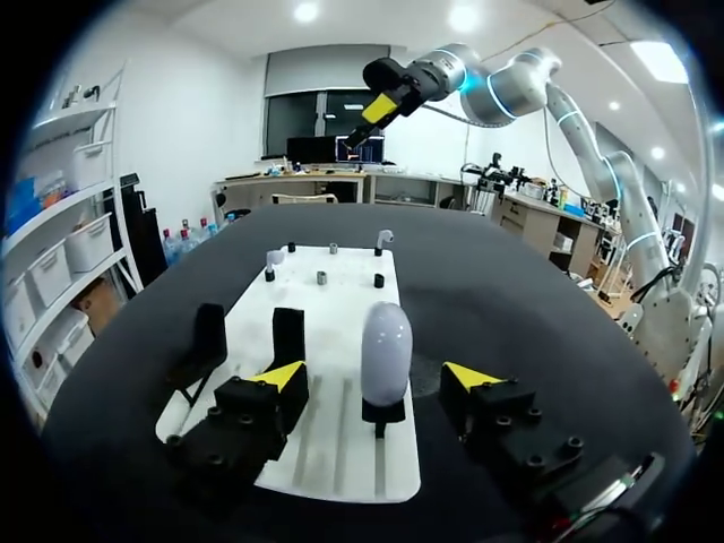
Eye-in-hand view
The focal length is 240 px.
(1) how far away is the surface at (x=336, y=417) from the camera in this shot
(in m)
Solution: 0.116 m
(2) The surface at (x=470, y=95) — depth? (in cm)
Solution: 33.0 cm
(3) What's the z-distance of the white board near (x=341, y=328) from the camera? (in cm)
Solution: 18.8 cm
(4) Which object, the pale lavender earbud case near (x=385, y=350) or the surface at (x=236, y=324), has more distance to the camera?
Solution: the surface at (x=236, y=324)
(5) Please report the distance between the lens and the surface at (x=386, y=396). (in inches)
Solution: 3.9 in
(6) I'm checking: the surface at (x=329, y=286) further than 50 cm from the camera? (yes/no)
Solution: no
